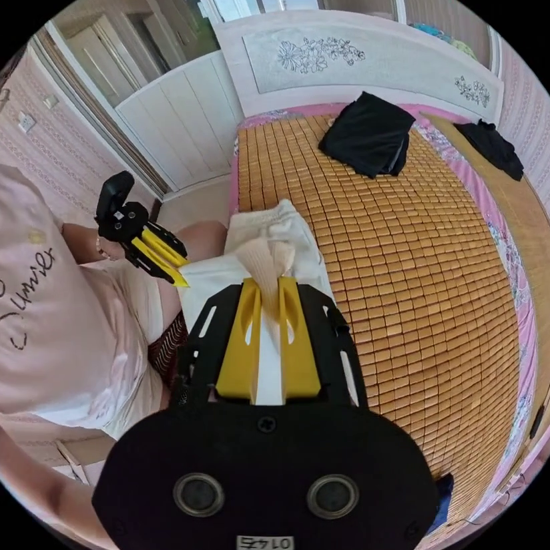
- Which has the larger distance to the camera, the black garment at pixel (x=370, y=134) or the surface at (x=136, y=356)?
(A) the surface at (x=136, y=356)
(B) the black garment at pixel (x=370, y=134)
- B
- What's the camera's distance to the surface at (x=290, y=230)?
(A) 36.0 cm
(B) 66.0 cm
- A
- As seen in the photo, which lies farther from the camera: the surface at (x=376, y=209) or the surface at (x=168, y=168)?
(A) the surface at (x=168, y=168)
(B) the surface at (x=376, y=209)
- A
